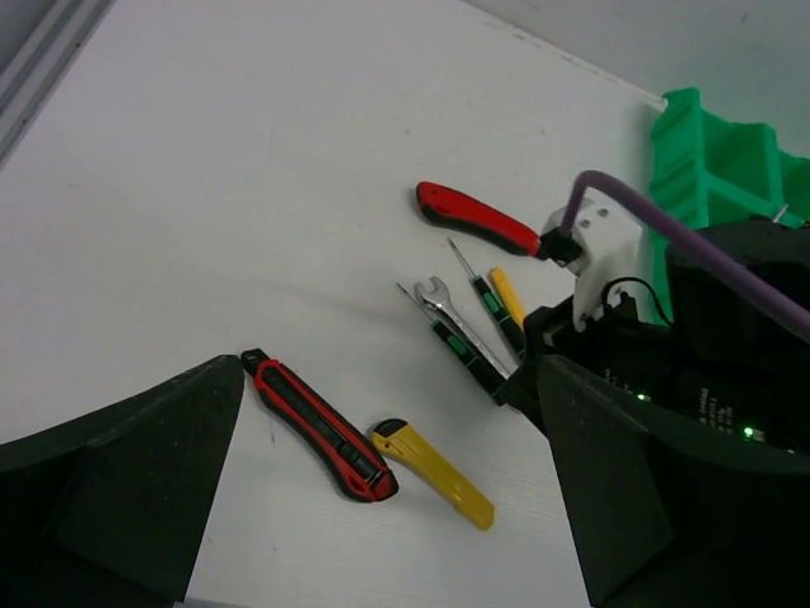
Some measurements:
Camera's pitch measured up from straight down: 28°
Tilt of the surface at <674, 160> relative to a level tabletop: 89°
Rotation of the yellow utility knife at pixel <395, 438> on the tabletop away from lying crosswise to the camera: 34°
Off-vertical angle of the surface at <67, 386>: 90°
